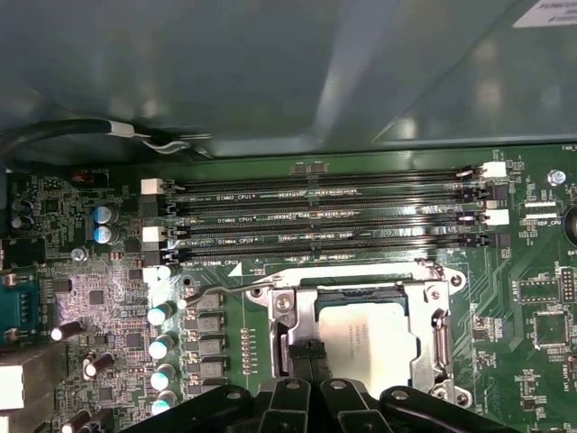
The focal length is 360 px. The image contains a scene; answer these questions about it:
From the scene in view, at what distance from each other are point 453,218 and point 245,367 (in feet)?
0.39

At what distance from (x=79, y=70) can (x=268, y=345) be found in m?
0.13

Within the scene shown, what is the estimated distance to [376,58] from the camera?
8.2 cm

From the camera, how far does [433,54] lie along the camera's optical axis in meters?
0.08

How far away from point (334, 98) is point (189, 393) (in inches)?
5.62

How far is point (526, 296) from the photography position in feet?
0.56

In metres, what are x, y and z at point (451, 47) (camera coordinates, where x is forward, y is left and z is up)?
(0.076, -0.035, 0.037)

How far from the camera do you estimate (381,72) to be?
0.09m

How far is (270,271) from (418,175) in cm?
8.3

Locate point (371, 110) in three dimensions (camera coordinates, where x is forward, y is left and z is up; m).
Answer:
(0.118, -0.028, 0.036)

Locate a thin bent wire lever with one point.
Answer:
(209, 290)

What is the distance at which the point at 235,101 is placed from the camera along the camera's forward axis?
110mm

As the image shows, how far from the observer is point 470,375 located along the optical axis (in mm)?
168

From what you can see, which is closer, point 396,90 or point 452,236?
point 396,90

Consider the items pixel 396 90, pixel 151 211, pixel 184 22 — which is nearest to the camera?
pixel 184 22

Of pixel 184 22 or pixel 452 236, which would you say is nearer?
pixel 184 22

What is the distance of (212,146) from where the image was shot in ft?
0.53

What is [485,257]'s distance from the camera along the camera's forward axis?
16.9 cm

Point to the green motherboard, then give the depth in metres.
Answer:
(533,299), 0.169 metres
